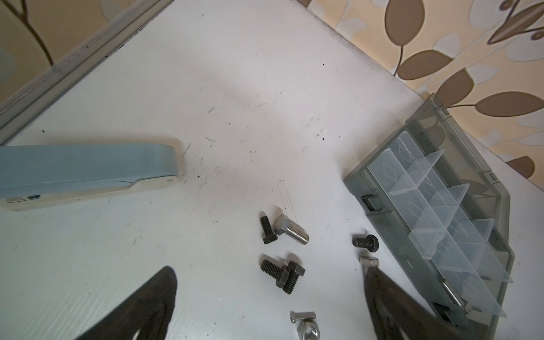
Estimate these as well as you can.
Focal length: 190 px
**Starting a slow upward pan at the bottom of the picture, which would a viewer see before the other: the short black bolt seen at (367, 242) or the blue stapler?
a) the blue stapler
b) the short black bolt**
b

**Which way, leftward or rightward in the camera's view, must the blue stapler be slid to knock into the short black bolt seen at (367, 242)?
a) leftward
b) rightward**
b

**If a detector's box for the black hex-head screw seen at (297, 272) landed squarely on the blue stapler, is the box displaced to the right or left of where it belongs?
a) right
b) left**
b

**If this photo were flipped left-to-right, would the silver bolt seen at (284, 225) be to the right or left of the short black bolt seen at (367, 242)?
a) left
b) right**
b

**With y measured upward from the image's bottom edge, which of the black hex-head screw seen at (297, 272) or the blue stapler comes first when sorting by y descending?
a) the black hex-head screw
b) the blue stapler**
b

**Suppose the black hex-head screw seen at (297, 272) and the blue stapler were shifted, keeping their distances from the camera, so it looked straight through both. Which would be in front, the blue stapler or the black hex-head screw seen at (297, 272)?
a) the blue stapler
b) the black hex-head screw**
a

